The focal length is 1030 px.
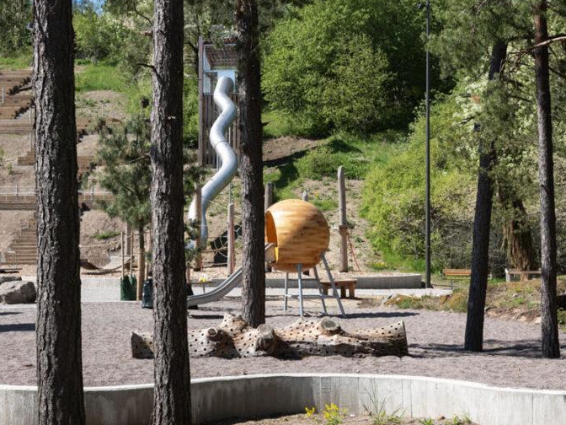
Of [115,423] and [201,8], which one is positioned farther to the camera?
[201,8]

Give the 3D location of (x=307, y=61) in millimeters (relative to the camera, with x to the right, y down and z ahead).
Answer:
(1248, -7552, 51685)

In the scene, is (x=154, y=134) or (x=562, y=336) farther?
(x=562, y=336)

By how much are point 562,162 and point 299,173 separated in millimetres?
16281

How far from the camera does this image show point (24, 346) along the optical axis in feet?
47.1

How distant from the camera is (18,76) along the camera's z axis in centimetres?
6180

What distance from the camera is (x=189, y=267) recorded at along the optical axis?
31518mm

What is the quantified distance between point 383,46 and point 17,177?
21.6 meters

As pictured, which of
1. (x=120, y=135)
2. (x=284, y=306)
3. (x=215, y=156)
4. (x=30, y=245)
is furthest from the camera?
(x=215, y=156)

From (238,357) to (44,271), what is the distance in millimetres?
6273

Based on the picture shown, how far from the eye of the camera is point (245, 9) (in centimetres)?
1304

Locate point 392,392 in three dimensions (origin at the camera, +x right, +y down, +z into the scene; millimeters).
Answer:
(1151, 1895, 10881)

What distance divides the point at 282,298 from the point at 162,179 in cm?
1573

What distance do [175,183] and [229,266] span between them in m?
19.9

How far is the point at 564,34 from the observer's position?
12.9 meters

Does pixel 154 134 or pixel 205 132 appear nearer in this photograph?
pixel 154 134

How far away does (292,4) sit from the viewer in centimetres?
1454

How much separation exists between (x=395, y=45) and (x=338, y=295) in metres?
37.0

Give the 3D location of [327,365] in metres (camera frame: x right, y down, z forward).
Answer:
(0.52, 1.80, 12.18)

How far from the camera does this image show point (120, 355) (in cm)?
1327

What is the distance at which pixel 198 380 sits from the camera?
10620 millimetres

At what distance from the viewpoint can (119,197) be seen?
23.8 metres

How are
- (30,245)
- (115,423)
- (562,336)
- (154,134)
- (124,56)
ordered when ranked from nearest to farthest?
(154,134)
(115,423)
(124,56)
(562,336)
(30,245)
